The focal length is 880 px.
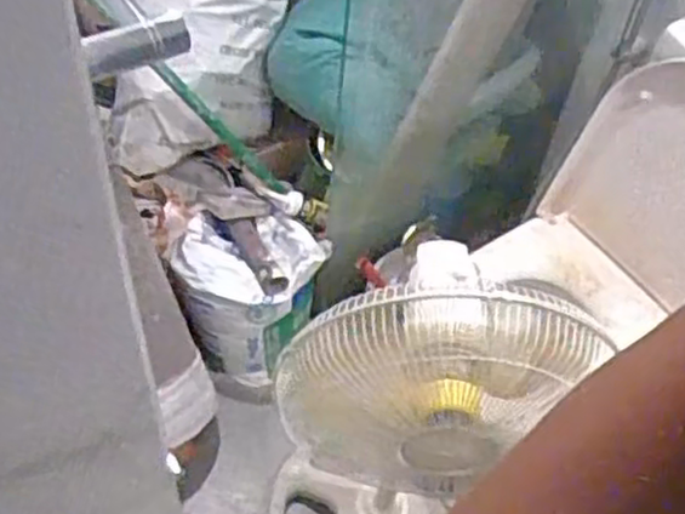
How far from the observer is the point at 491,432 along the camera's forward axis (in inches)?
41.25

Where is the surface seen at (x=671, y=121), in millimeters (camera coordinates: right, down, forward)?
(498, -205, 1354)

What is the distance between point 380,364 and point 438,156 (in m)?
0.900

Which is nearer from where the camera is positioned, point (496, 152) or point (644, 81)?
point (644, 81)

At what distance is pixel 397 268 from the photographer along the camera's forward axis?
1.799m

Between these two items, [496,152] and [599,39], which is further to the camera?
[496,152]

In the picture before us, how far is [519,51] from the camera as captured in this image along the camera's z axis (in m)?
1.628

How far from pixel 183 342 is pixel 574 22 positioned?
0.912m

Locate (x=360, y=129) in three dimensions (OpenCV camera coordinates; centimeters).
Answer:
(3.4, -24.3, 168.1)

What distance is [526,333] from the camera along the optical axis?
3.215 feet

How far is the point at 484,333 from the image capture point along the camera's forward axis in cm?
99.1

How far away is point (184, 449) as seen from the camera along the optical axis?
1.683m

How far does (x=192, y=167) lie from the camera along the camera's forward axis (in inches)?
70.33

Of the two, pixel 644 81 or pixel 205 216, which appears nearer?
pixel 644 81

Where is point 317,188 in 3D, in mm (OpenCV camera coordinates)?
(-52, -140, 1802)

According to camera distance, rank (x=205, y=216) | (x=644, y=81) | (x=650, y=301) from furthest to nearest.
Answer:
(x=205, y=216), (x=650, y=301), (x=644, y=81)

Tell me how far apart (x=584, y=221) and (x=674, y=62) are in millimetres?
297

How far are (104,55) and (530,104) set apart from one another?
4.884ft

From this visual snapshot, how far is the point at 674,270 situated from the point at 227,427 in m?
0.892

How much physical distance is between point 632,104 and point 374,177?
579mm

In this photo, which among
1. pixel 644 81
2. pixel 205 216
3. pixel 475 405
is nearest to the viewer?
pixel 475 405

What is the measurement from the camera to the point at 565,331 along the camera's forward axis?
97.5cm

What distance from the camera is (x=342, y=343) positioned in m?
0.995
